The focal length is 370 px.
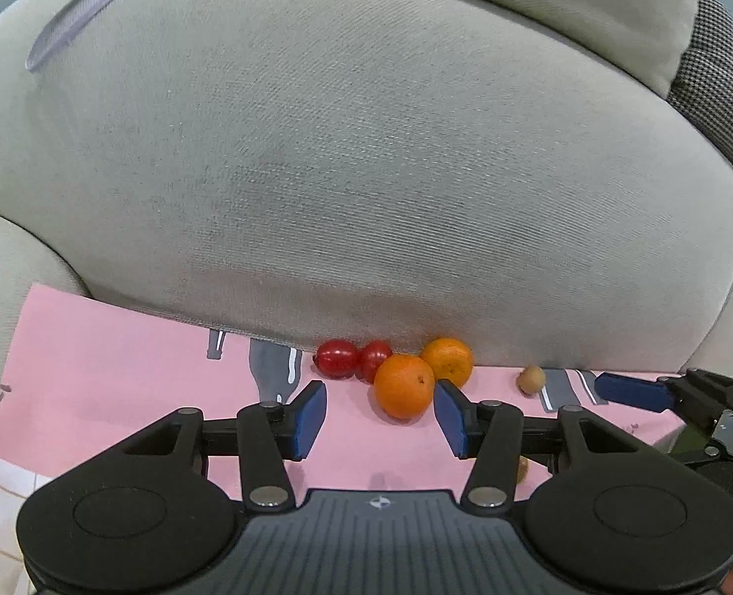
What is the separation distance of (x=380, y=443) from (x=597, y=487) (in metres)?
0.197

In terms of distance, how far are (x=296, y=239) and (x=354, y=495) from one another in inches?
7.53

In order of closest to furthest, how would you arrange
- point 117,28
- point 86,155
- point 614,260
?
point 117,28 < point 86,155 < point 614,260

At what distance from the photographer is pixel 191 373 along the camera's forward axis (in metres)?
0.225

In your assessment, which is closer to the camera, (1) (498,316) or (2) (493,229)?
(2) (493,229)

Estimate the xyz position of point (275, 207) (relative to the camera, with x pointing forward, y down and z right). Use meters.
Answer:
(0.221, -0.055, -0.056)

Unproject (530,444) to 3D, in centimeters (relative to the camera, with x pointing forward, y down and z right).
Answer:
(8.6, 3.9, 4.3)

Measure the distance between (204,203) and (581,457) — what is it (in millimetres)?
232

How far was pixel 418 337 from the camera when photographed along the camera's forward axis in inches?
11.13

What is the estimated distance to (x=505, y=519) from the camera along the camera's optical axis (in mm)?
53

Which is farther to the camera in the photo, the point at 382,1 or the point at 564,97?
the point at 564,97

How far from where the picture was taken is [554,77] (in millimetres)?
197

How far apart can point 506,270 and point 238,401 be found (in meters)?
0.206

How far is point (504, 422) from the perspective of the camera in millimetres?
86

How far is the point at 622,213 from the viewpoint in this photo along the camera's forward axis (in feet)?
0.791

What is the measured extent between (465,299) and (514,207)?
0.076 m

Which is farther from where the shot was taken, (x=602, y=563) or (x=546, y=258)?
(x=546, y=258)

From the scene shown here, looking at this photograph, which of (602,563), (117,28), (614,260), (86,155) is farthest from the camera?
(614,260)

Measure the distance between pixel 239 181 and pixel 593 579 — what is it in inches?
9.31

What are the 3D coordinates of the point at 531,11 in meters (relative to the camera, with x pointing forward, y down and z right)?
(0.192, -0.212, 0.119)

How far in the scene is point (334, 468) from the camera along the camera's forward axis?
217 millimetres

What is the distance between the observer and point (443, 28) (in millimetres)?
182

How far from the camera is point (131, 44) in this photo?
0.161 m
